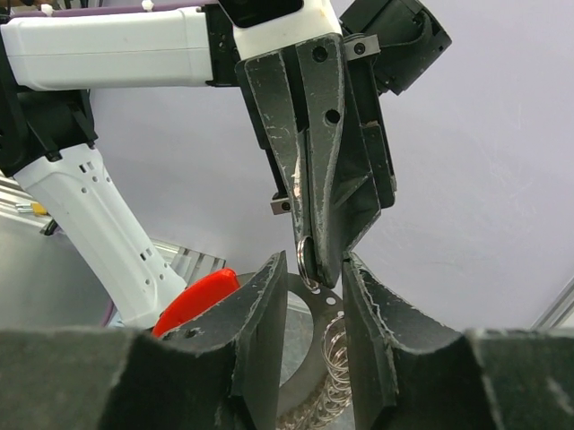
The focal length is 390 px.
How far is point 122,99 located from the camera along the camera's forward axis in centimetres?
64.4

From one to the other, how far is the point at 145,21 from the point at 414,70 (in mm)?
197

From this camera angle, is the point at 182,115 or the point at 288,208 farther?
the point at 182,115

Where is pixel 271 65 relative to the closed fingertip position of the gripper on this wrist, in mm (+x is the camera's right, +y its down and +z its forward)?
(-18, -93, 48)

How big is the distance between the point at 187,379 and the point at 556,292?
0.967m

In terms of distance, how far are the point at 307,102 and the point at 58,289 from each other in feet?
1.788

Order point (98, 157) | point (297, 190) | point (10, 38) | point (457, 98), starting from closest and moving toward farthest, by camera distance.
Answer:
point (297, 190) < point (10, 38) < point (98, 157) < point (457, 98)

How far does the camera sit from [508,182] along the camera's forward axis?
68.2 centimetres

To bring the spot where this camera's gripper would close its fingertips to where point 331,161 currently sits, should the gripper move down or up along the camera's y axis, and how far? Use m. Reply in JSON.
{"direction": "up", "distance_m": 0.042}

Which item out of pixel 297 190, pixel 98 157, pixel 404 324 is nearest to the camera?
pixel 404 324

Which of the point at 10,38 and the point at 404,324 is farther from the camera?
the point at 10,38

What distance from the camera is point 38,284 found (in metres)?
0.586

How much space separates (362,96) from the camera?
0.218m

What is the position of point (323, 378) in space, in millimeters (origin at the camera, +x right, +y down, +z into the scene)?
(15, 66, 156)

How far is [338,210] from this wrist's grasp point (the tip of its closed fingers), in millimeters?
47

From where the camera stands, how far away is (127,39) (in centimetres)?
29.9

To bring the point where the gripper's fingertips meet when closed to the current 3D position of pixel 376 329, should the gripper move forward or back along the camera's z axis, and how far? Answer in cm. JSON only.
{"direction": "back", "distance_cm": 7.3}

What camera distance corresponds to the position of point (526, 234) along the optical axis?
73.1 cm

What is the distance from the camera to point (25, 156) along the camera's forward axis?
0.353m

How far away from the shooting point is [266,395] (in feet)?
0.291

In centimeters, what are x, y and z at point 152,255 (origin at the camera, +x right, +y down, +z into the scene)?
(-14.1, 4.3, 42.4)

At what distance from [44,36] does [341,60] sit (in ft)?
0.843

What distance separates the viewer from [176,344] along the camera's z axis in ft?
0.227

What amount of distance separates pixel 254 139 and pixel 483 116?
0.391 metres

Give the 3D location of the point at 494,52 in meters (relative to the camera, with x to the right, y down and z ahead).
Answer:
(0.327, -0.256, 0.583)

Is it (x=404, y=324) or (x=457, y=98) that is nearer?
(x=404, y=324)

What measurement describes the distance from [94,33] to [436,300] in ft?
2.502
